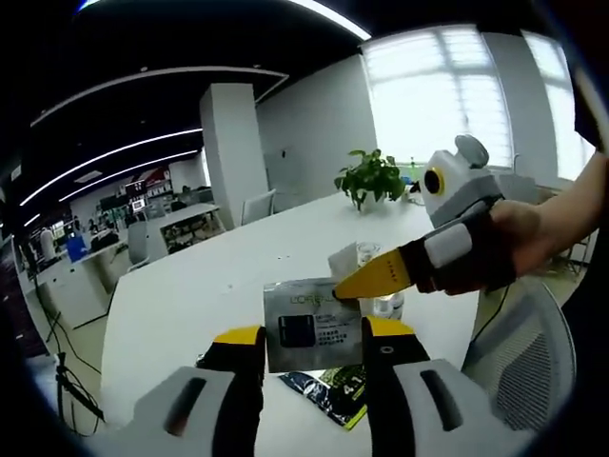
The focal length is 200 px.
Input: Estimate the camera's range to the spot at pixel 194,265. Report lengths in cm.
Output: 73.3 cm.
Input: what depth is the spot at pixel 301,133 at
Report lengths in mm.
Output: 3125 mm.
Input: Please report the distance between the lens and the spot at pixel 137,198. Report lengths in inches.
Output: 139.5 in.
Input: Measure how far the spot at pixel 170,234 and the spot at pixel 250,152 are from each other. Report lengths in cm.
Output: 215.6 cm.
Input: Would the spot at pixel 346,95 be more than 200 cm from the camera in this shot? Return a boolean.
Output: True
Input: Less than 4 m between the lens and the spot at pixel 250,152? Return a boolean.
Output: True
